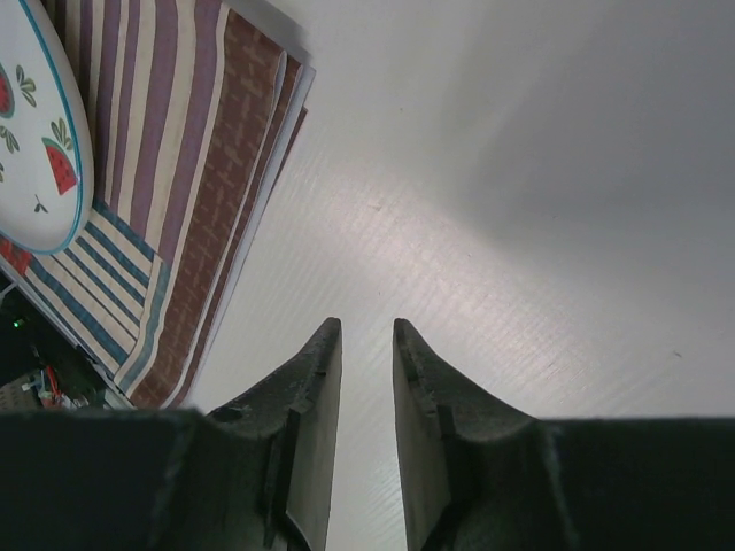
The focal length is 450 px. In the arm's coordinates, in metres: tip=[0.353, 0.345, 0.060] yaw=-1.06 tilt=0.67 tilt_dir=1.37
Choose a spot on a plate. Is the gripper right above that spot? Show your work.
Plate: pixel (47, 165)
Going straight down, the gripper lands at: (422, 272)
Offset right in the image ≈ -0.256 m
Offset up in the image ≈ 0.013 m
Image right, in the arm's axes = (cos(yaw), sin(yaw)) = (cos(-1.06), sin(-1.06)) = (0.489, -0.872)
Image up, in the arm's axes = (-sin(yaw), cos(yaw)) = (0.872, 0.489)
Move = offset right × image right + offset up × image up = -0.256 × (0.489, -0.872) + 0.013 × (0.872, 0.489) = (-0.114, 0.230) m
Target = tip + move = (0.353, 0.345) + (-0.114, 0.230) = (0.239, 0.575) m
Length of the move = √((-0.114)² + 0.230²) = 0.257 m
Lined up (within 0.02 m)? 0.257 ≥ 0.02, so no
